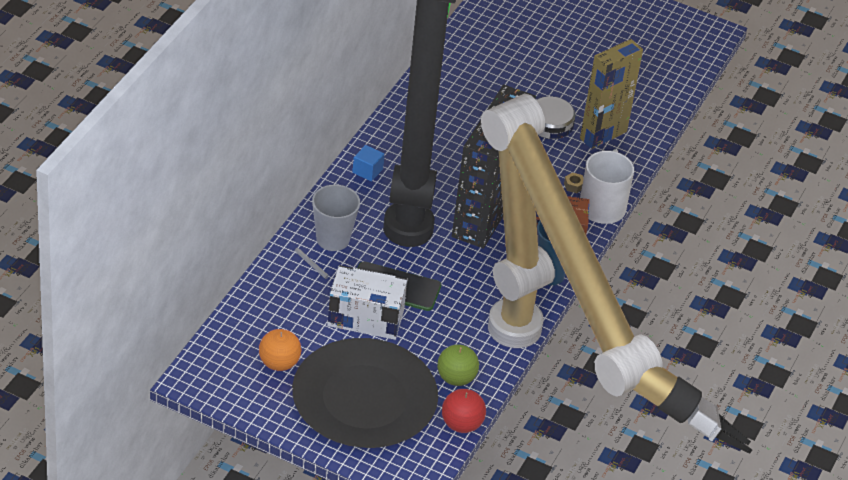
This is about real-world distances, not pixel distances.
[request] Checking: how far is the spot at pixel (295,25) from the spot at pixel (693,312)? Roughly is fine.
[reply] ~126 centimetres.
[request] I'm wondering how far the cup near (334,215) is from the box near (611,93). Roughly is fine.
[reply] ~55 centimetres.
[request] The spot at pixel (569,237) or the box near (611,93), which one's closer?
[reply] The spot at pixel (569,237).
